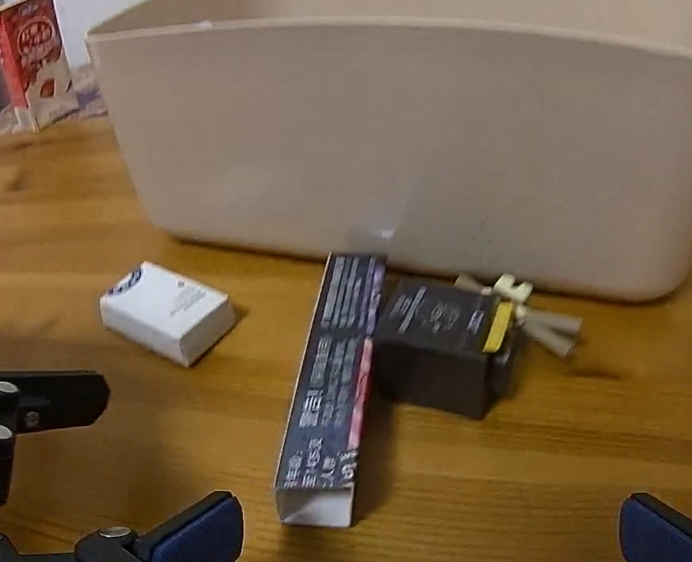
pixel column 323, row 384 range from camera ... 189 millimetres
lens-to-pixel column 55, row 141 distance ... 473 millimetres
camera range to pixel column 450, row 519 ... 170 millimetres
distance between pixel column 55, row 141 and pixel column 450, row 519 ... 468 millimetres
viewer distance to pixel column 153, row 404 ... 222 millimetres
